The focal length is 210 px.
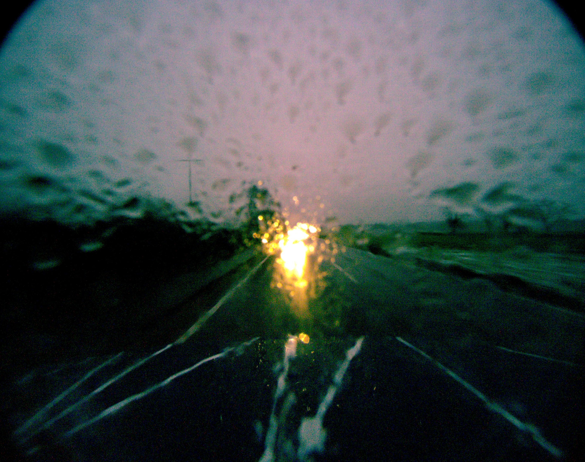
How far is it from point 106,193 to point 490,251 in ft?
178

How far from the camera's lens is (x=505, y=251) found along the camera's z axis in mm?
22095

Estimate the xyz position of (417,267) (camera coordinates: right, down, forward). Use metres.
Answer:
(6.23, 1.70, 10.35)

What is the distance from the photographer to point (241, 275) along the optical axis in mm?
8495

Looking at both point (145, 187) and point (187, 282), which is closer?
point (187, 282)

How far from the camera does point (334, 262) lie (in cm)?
1049

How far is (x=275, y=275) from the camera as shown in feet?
26.0

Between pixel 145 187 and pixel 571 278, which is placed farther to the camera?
pixel 145 187

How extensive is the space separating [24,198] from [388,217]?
40103mm

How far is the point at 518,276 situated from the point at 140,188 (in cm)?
4961

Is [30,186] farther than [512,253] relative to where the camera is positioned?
Yes

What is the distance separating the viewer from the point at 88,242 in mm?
6612

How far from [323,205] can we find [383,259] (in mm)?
11119

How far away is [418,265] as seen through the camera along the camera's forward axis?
1048 cm

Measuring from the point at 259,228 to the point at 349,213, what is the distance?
37.2 m

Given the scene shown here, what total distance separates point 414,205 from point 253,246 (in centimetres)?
2781

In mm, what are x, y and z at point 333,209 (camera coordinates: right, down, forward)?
(464, -270, 2384)

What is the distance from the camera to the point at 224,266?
1158cm

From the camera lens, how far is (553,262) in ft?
52.1

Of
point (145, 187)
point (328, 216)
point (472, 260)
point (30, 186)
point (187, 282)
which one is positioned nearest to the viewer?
point (328, 216)

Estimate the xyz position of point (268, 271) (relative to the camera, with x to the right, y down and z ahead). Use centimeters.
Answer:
(-106, 161, 877)

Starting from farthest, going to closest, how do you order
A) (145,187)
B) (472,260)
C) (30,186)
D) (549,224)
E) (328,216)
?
(549,224), (145,187), (30,186), (472,260), (328,216)

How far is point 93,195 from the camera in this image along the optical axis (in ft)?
90.1
